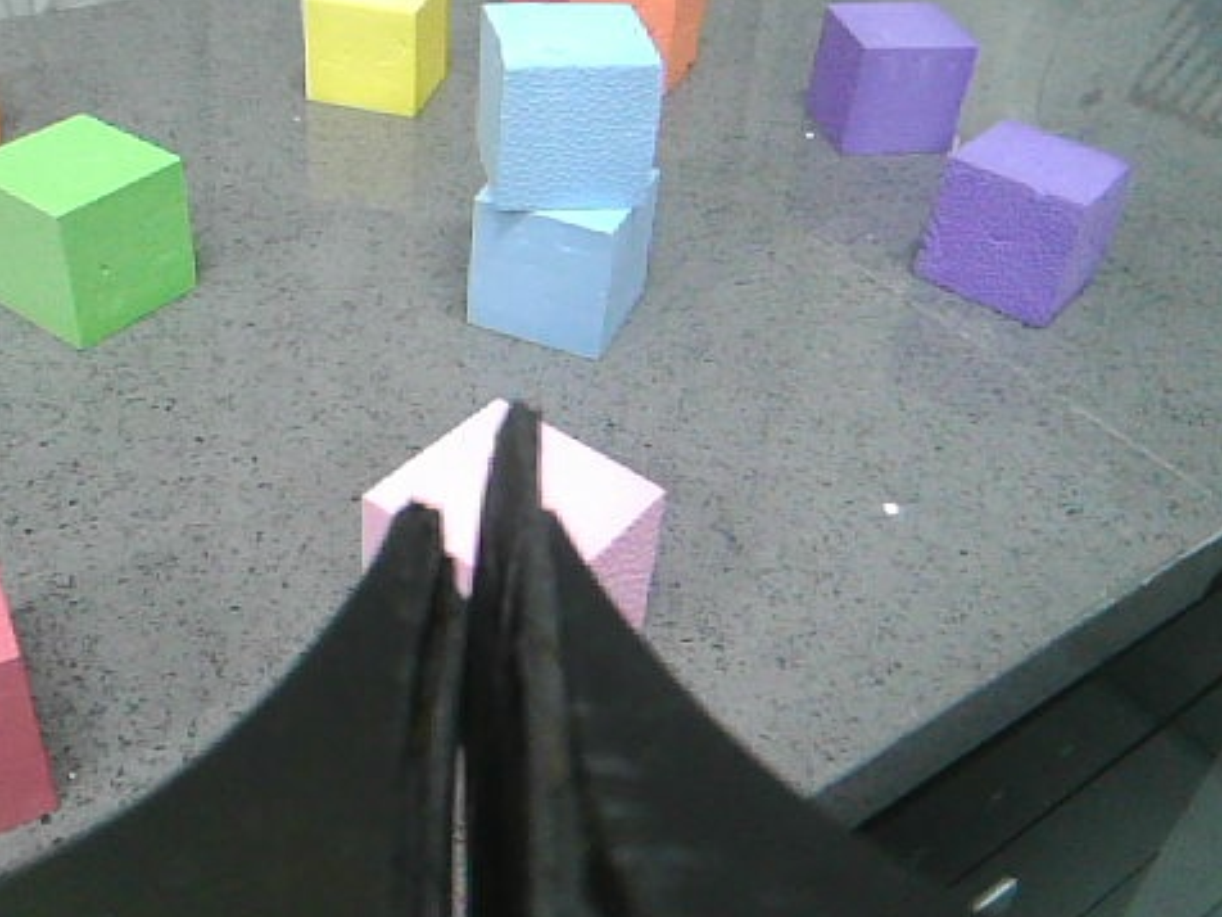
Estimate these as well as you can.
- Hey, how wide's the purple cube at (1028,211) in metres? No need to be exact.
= 0.08
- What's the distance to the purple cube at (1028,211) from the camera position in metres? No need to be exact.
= 0.52
